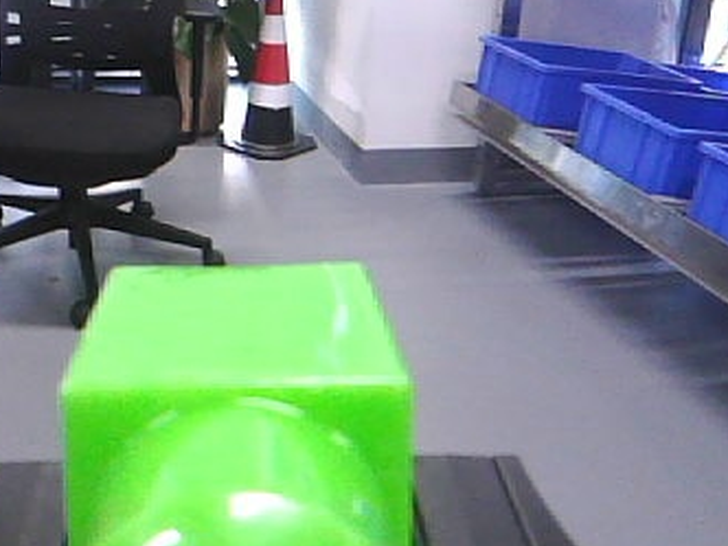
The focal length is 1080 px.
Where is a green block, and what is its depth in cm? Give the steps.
Location: (237, 402)
Edge pixels: (66, 529), (413, 529)
Size in pixels = 413 - 66 = 347 px
Real size ≈ 2.8 cm
Depth = focal length × real size / size in pixels = 1080 × 2.8 / 347 = 8.7 cm
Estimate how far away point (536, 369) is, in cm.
239.2
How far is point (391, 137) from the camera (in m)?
3.418
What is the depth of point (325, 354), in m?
0.094
